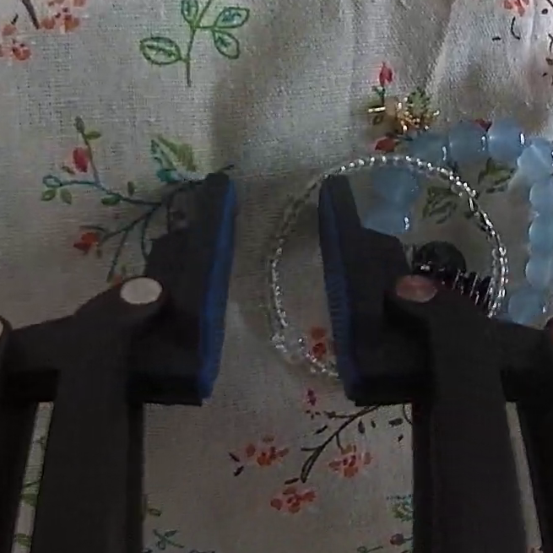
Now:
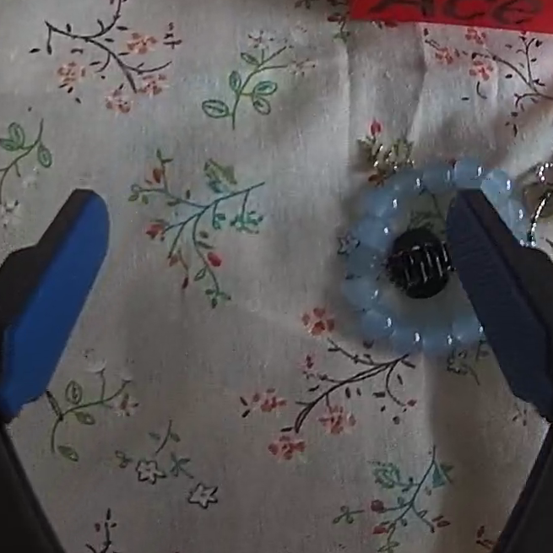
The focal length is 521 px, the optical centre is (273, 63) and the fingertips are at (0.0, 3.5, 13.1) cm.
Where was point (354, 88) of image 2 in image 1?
[359, 20]
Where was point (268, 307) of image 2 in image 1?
[253, 335]
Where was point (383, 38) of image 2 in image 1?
out of view
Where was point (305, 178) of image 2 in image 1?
[290, 155]
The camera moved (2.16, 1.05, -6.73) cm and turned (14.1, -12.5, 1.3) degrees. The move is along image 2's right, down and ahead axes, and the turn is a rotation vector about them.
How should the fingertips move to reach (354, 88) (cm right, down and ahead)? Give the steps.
In image 1: (359, 20)
Lens distortion: small
With the camera's turn undone = (359, 20) rotated by (-14.1, 12.5, -1.3) degrees = (485, 147)
Parallax in x = 485 - 354 = 131 px
Pixels from centre = 485 - 273 = 212 px
Depth = (focal length * move right - pixels from centre * move ahead) / parallax = (521 * 2.16 - 212 * (-6.73)) / 131 = (1125.36 - (-1426.76)) / 131 = 2552.12 / 131 = 19.5 cm
Right of the camera = (x - centre x) * depth / focal length = (354 - 273) * 19.5 / 521 = 3.0 cm
Down from the camera = (y - centre y) * depth / focal length = (88 - 63) * 19.5 / 521 = 0.9 cm
Offset = (right, down, depth) - fingertips = (3.0, 0.9, 19.5) - (0.0, 3.5, 13.1) = (3.0, -2.6, 6.4) cm
Would the fingertips close on that exact spot? no
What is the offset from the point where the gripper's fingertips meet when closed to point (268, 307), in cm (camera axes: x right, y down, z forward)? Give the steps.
In image 1: (253, 335)
Lens distortion: large, but it mostly cancels out here
With the camera's turn undone = (253, 335) rotated by (-14.1, 12.5, -1.3) degrees = (385, 534)
Parallax in y = 534 - 307 = 227 px
Pixels from centre = 534 - 63 = 471 px
Depth = (focal length * move down - pixels from centre * move ahead) / parallax = (521 * 1.05 - 471 * (-6.73)) / 227 = (547.05 - (-3169.83)) / 227 = 3716.88 / 227 = 16.4 cm
Right of the camera ≈ -0.2 cm
Down from the camera ≈ 8.3 cm
Offset = (right, down, depth) - fingertips = (-0.2, 8.3, 16.4) - (0.0, 3.5, 13.1) = (-0.2, 4.8, 3.3) cm
Would the fingertips close on that exact spot? no
